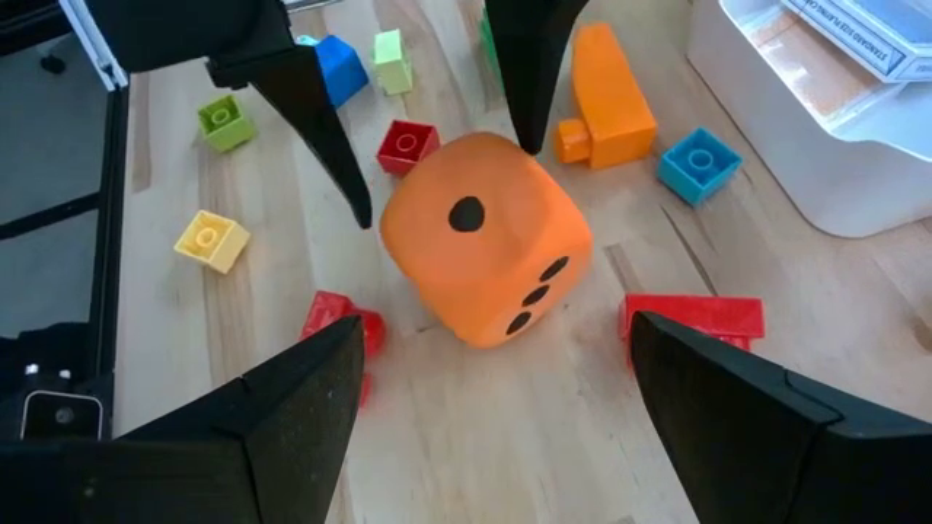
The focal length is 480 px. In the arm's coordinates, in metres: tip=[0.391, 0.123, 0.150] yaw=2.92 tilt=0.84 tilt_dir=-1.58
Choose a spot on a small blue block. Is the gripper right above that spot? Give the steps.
Small blue block: at (701, 162)
Going straight down, the gripper lands at: (553, 425)
Error right in the picture: about 0.099 m
Error up in the picture: about 0.144 m
Picture right, in the arm's axes = (cos(yaw), sin(yaw)) = (cos(2.92), sin(2.92)) = (-0.976, 0.220)
Picture up, in the arm's axes = (-sin(yaw), cos(yaw)) = (-0.220, -0.976)
Move = error right * picture right + error up * picture up = 0.099 * (-0.976, 0.220) + 0.144 * (-0.220, -0.976) = (-0.128, -0.119) m
New position = tip + move = (0.391, 0.123) + (-0.128, -0.119) = (0.263, 0.004) m
Length of the move = sqrt((-0.128)^2 + (-0.119)^2) = 0.175 m
Lined up (within 0.02 m)? 0.175 >= 0.02, so no
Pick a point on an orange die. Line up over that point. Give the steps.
Orange die: at (487, 237)
Going straight down, the gripper lands at: (553, 425)
Error right in the picture: about -0.017 m
Error up in the picture: about 0.068 m
Picture right, in the arm's axes = (cos(yaw), sin(yaw)) = (cos(2.92), sin(2.92)) = (-0.976, 0.220)
Picture up, in the arm's axes = (-sin(yaw), cos(yaw)) = (-0.220, -0.976)
Move = error right * picture right + error up * picture up = -0.017 * (-0.976, 0.220) + 0.068 * (-0.220, -0.976) = (0.002, -0.070) m
New position = tip + move = (0.391, 0.123) + (0.002, -0.070) = (0.393, 0.053) m
Length of the move = sqrt(0.002^2 + (-0.070)^2) = 0.070 m
Lined up already (within 0.02 m)? 0.070 >= 0.02, so no
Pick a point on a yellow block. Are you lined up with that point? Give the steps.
Yellow block: at (214, 237)
Going straight down, the gripper lands at: (553, 425)
Error right in the picture: about -0.206 m
Error up in the picture: about 0.117 m
Picture right, in the arm's axes = (cos(yaw), sin(yaw)) = (cos(2.92), sin(2.92)) = (-0.976, 0.220)
Picture up, in the arm's axes = (-sin(yaw), cos(yaw)) = (-0.220, -0.976)
Move = error right * picture right + error up * picture up = -0.206 * (-0.976, 0.220) + 0.117 * (-0.220, -0.976) = (0.175, -0.160) m
New position = tip + move = (0.391, 0.123) + (0.175, -0.160) = (0.566, -0.037) m
Length of the move = sqrt(0.175^2 + (-0.160)^2) = 0.237 m
Lined up (within 0.02 m)? 0.237 >= 0.02, so no
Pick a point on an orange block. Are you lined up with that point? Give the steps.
Orange block: at (613, 143)
Going straight down, the gripper lands at: (553, 425)
Error right in the picture: about 0.050 m
Error up in the picture: about 0.157 m
Picture right, in the arm's axes = (cos(yaw), sin(yaw)) = (cos(2.92), sin(2.92)) = (-0.976, 0.220)
Picture up, in the arm's axes = (-sin(yaw), cos(yaw)) = (-0.220, -0.976)
Move = error right * picture right + error up * picture up = 0.050 * (-0.976, 0.220) + 0.157 * (-0.220, -0.976) = (-0.083, -0.142) m
New position = tip + move = (0.391, 0.123) + (-0.083, -0.142) = (0.308, -0.019) m
Length of the move = sqrt((-0.083)^2 + (-0.142)^2) = 0.164 m
Lined up (within 0.02 m)? 0.164 >= 0.02, so no
